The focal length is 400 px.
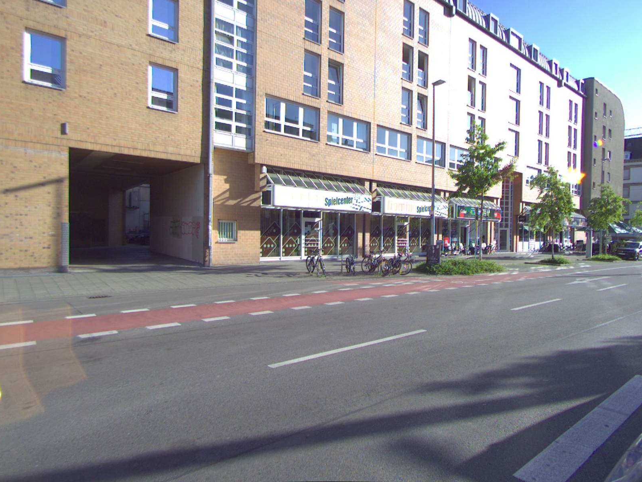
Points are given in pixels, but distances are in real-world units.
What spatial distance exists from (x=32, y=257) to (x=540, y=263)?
84.7 feet

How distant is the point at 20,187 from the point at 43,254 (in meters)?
2.22

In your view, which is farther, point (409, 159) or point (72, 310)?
point (409, 159)

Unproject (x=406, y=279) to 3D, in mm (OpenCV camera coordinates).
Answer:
(3248, 1398, 14953)

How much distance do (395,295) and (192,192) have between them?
1174 centimetres

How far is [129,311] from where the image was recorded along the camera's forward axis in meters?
8.22

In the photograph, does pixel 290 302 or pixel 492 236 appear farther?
pixel 492 236

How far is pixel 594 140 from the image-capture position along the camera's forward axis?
4567 centimetres

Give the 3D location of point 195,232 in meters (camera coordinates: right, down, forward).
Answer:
(-5.73, -0.39, 18.40)

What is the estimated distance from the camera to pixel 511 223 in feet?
120

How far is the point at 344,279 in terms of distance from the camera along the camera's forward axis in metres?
14.9

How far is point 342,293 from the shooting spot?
1098cm

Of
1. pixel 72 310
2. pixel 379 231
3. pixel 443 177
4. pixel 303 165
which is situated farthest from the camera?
pixel 443 177

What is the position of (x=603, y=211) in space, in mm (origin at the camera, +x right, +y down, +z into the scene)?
(23200, -2336, 31893)

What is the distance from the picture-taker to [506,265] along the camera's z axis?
73.1 feet

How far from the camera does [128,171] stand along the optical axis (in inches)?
838

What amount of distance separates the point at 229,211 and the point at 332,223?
658cm

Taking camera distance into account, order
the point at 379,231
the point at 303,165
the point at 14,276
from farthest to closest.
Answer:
the point at 379,231, the point at 303,165, the point at 14,276

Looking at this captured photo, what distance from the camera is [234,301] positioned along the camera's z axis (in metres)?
9.66

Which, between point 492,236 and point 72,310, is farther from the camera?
point 492,236

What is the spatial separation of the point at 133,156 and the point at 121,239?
16693mm

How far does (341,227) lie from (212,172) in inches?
398

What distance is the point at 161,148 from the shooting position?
16.3 metres
